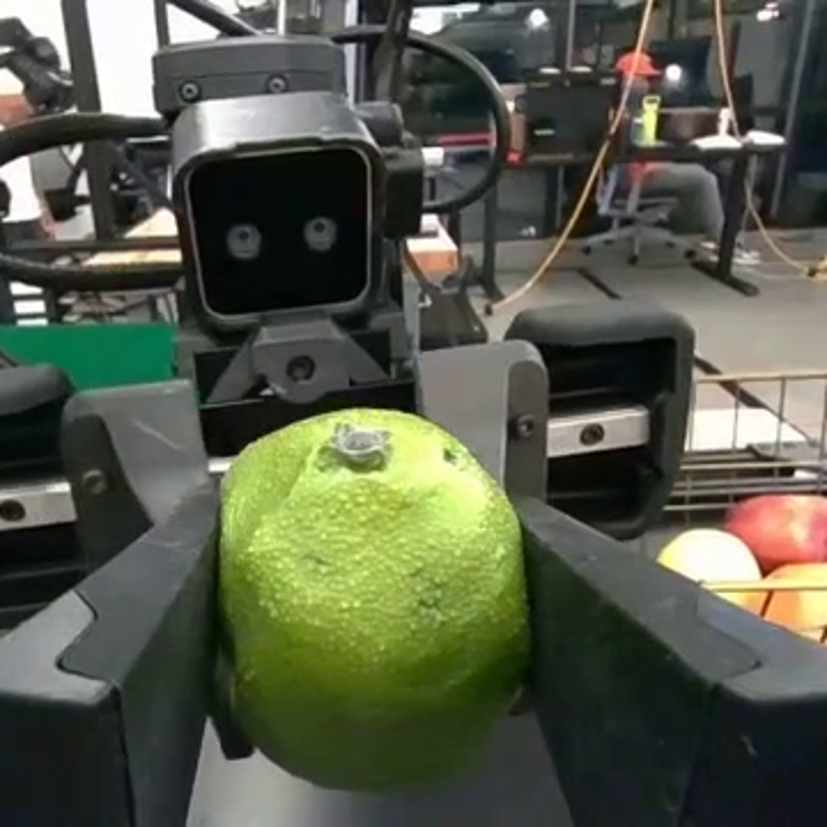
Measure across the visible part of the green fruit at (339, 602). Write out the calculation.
True span ≈ 3.6 cm
Edge pixels: (222, 613), (524, 585)
Span in the image = sqrt((524 - 222)^2 + (613 - 585)^2) = 303 px
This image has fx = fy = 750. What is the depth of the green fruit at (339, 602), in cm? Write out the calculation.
Distance = focal length * true span / span in the image = 750 * 3.6 / 303 = 8.9 cm
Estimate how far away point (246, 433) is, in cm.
17.7
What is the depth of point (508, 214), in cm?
432.7
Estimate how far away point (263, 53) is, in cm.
21.5
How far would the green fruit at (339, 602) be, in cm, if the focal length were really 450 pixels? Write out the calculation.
Distance = focal length * true span / span in the image = 450 * 3.6 / 303 = 5.3 cm
